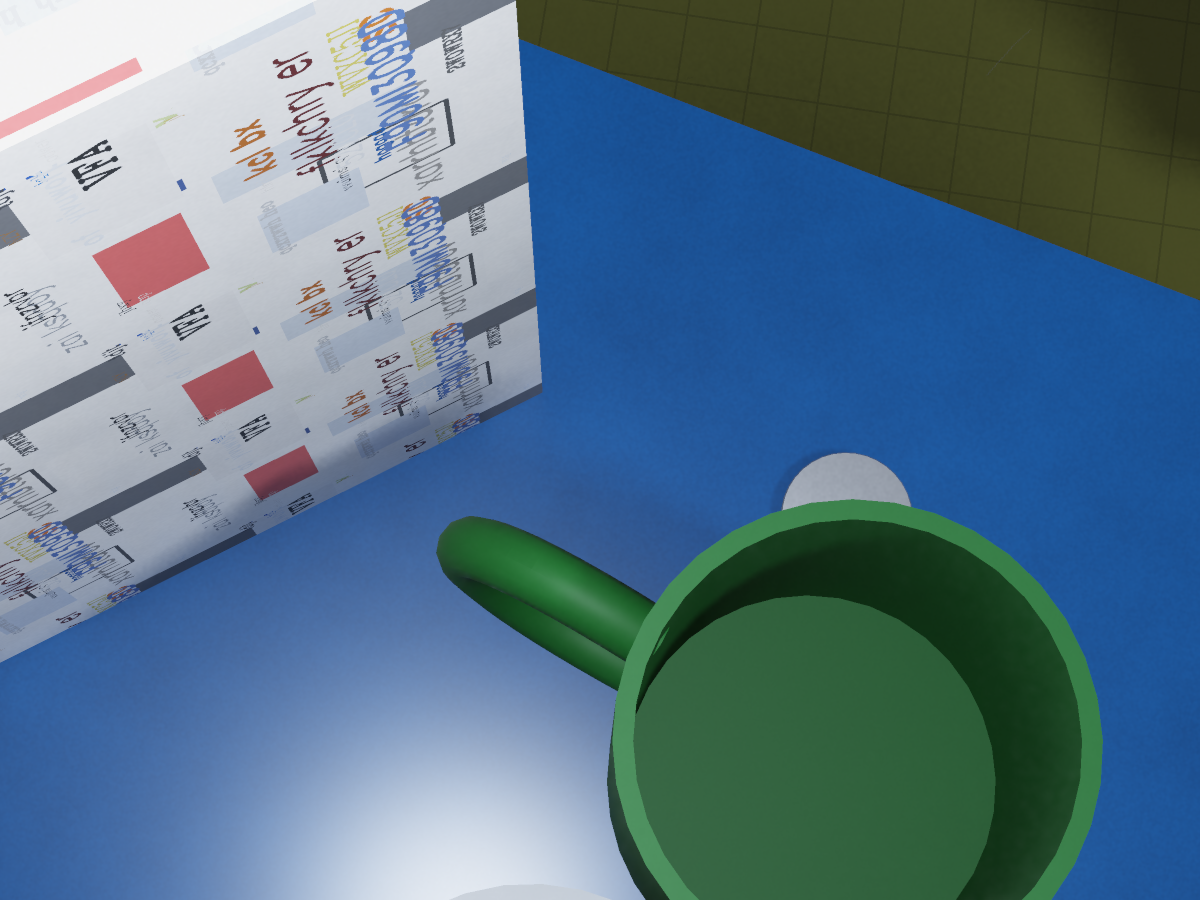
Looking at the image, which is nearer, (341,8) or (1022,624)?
(341,8)

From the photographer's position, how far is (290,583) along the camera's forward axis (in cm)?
47.3

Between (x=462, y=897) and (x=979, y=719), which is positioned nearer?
(x=462, y=897)

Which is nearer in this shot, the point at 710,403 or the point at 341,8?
the point at 341,8

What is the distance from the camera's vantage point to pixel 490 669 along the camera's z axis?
0.470 m

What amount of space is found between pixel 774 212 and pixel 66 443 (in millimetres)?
170

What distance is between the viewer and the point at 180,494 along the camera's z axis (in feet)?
1.372

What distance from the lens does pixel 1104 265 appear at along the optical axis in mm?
485

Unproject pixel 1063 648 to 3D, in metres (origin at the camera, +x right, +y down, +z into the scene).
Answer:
(0.067, 0.029, 0.386)

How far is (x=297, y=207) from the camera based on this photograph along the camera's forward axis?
0.314 meters

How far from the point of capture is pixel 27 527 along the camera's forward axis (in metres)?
0.391

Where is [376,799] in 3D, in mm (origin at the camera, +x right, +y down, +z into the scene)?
(-39, 61, 466)

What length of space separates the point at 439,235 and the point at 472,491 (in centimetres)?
12.8

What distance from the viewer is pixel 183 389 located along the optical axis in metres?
0.363

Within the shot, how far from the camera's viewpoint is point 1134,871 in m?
0.464

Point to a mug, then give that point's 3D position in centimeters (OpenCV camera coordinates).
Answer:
[822, 706], at (3.9, 4.5, 46.6)

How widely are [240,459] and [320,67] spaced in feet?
0.490

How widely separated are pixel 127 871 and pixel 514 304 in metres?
0.130
